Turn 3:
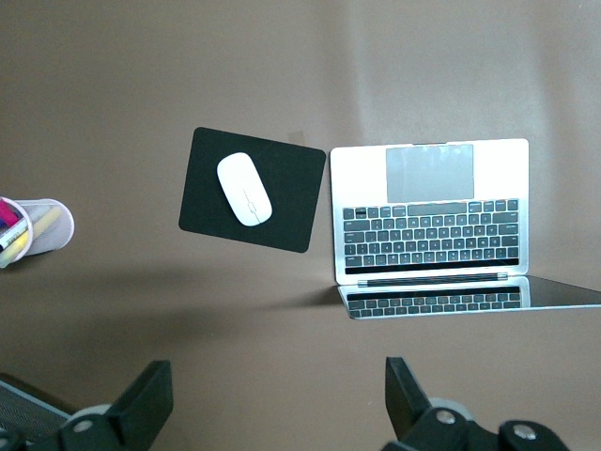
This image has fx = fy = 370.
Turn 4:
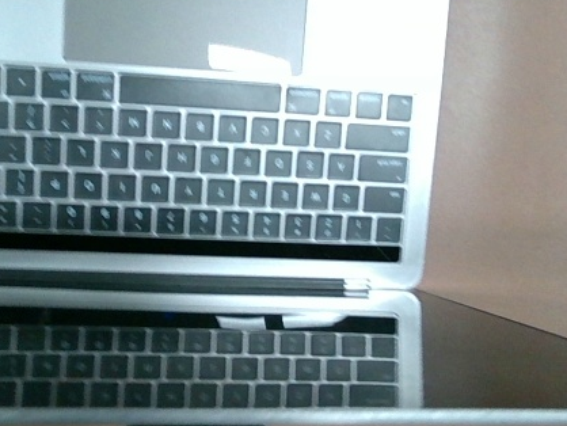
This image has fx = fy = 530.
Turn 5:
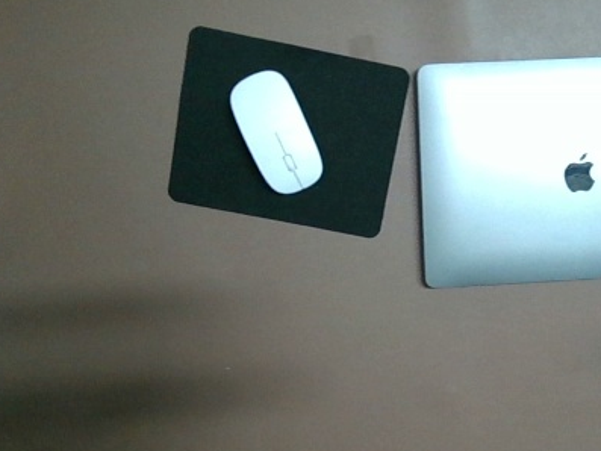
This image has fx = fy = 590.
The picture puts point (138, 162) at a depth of 23.0 inches.
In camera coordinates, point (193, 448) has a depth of 23.8 inches.
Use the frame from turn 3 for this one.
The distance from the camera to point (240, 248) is 22.5 inches.
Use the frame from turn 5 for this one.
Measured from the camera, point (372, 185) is 22.4 inches away.
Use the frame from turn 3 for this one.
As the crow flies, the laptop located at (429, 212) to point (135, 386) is 20.0 inches.
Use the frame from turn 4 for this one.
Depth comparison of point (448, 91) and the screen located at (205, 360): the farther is point (448, 91).
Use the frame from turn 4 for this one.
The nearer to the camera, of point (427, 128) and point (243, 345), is point (243, 345).
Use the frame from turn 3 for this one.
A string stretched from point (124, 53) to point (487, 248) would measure 24.9 inches.
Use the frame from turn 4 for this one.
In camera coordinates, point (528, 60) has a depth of 13.2 inches.
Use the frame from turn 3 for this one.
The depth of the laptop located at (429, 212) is 22.0 inches.
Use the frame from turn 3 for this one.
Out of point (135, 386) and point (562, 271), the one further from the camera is point (562, 271).
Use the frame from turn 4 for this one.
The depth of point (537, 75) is 13.3 inches.
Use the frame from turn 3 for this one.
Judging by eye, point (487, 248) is 22.2 inches from the camera.
